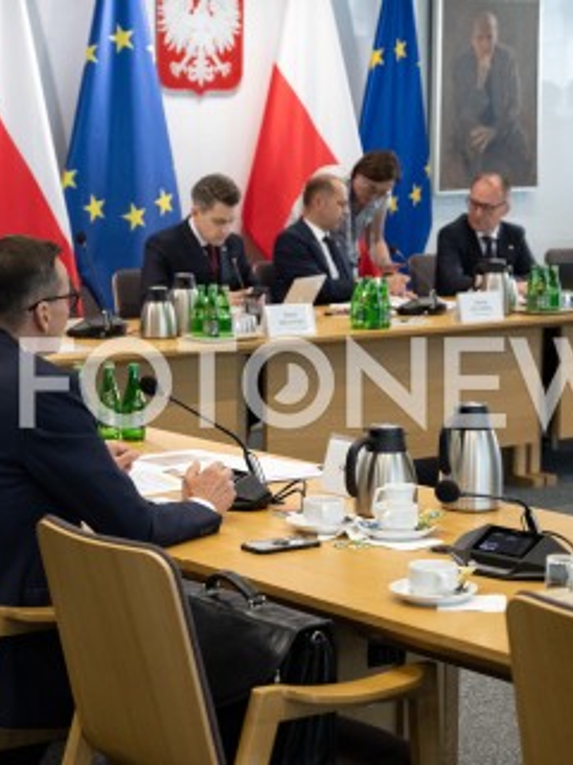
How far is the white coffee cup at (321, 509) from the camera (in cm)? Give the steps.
Opposite edges: (301, 509), (346, 509)
True size ≈ 9.2 cm
Size in pixels = 346 − 301 = 45 px
Focal length ≈ 1820 px
Depth = focal length × true size ÷ size in pixels = 1820 × 9.2 ÷ 45 = 372.1 cm
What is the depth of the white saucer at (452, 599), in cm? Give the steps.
Opposite edges: (389, 589), (476, 595)
True size ≈ 15.0 cm
Size in pixels = √((476 − 389)² + (595 − 589)²) = 87 px
Depth = focal length × true size ÷ size in pixels = 1820 × 15.0 ÷ 87 = 313.8 cm
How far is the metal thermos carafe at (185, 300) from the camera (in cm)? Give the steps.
Opposite edges: (184, 272), (184, 335)
True size ≈ 23.9 cm
Size in pixels = 335 − 272 = 63 px
Depth = focal length × true size ÷ size in pixels = 1820 × 23.9 ÷ 63 = 690.4 cm
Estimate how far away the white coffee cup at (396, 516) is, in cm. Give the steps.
Opposite edges: (372, 516), (419, 516)
True size ≈ 9.3 cm
Size in pixels = 419 − 372 = 47 px
Depth = focal length × true size ÷ size in pixels = 1820 × 9.3 ÷ 47 = 360.1 cm
